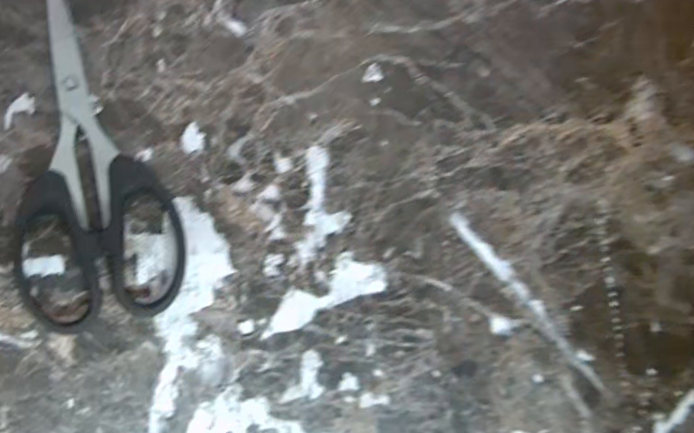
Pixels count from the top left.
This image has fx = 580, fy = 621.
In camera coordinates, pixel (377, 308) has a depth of 0.228 m.
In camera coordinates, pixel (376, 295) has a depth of 0.228 m.
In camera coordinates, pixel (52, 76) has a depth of 0.177 m.
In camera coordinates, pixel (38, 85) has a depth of 0.175 m.
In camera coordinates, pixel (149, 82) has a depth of 0.192 m.
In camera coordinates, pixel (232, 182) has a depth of 0.205 m.
